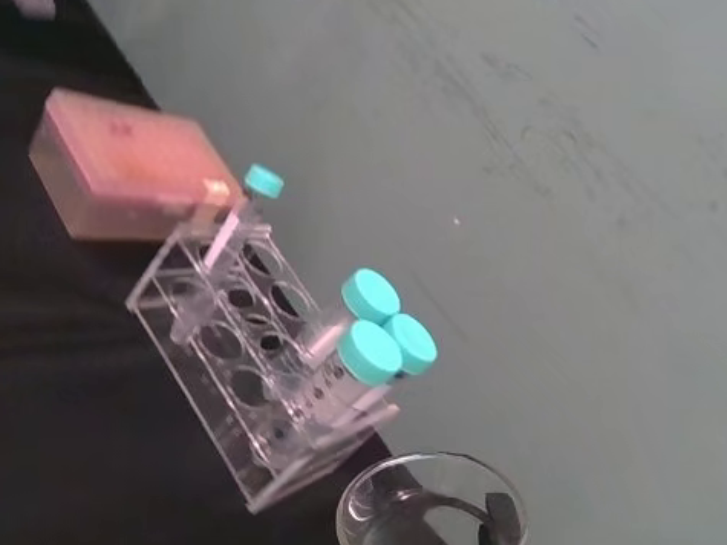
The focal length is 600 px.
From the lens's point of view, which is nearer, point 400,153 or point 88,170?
point 88,170

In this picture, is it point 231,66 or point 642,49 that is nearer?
point 642,49

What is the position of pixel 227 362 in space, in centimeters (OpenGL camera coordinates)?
(-8.4, -5.6, -37.3)

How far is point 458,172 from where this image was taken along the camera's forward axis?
0.713 metres

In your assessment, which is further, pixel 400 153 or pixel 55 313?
pixel 400 153

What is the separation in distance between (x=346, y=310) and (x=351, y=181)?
483mm

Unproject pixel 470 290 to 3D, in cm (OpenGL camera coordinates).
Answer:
(12.7, -2.1, -71.1)

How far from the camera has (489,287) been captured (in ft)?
2.291

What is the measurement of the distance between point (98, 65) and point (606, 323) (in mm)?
558

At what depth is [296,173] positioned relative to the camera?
859 millimetres

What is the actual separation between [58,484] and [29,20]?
0.435 m

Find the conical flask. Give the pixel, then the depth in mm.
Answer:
(427, 505), 148 mm

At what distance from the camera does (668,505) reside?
0.597m

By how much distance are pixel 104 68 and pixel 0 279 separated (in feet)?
0.972

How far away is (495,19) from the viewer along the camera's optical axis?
2.225ft

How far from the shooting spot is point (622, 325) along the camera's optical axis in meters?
0.614

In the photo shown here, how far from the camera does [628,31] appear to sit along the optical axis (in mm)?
598

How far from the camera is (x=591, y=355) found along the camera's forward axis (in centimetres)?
63.4
